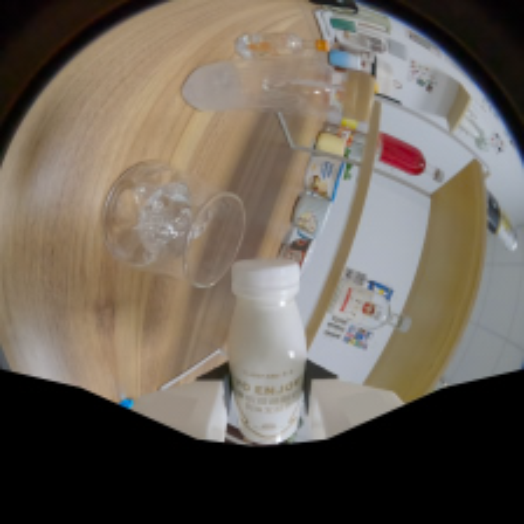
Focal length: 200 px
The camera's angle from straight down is 72°.
